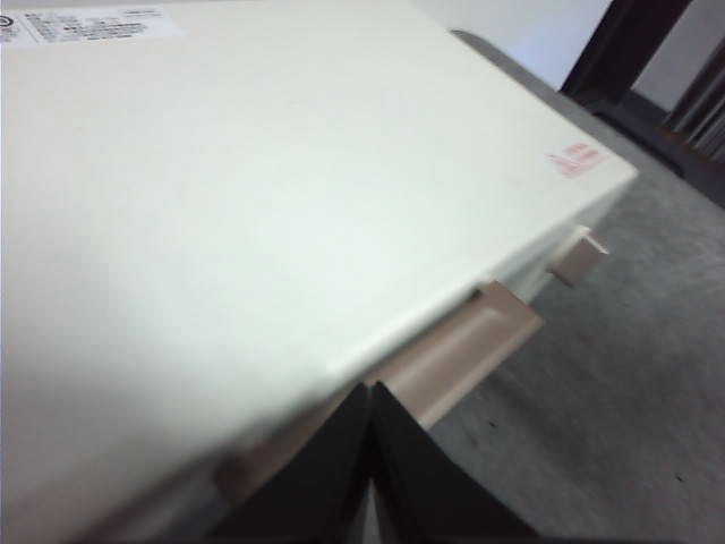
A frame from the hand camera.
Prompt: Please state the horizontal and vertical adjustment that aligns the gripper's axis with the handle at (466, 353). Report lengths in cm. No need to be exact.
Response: The gripper should go 3 cm right and 2 cm down.

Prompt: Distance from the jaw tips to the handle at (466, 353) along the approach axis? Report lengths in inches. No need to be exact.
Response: 2 in along the approach axis.

